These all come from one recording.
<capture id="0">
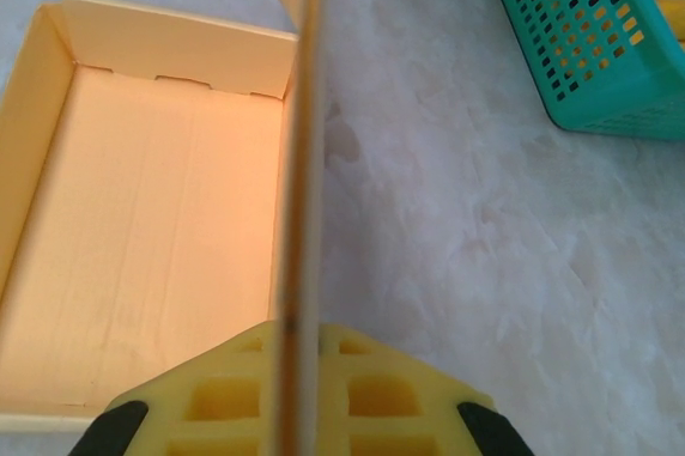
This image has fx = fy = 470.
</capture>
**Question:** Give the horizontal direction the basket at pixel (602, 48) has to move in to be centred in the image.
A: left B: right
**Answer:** A: left

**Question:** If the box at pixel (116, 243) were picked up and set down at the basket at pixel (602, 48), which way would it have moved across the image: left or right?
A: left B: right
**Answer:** B: right

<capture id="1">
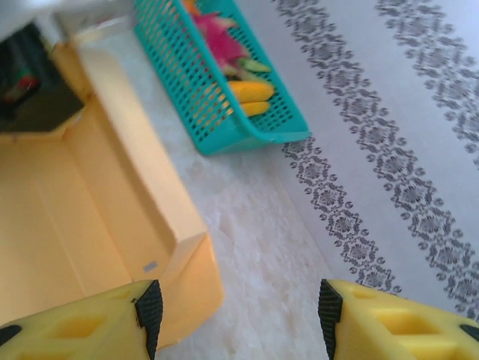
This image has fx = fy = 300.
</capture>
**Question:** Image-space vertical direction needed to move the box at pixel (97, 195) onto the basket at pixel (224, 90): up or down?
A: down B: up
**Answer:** B: up

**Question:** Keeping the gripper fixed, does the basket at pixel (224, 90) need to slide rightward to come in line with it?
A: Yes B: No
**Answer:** A: Yes

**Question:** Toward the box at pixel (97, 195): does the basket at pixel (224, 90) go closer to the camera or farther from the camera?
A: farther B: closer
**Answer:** B: closer

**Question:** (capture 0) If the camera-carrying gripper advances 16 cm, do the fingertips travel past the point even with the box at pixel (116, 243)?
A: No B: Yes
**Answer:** B: Yes

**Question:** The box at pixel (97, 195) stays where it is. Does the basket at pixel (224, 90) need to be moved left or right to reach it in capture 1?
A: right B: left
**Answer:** B: left

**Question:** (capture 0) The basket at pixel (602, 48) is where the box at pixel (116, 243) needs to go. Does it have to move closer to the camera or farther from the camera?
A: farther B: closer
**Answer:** A: farther

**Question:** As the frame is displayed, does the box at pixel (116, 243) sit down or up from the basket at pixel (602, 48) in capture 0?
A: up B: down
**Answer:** B: down

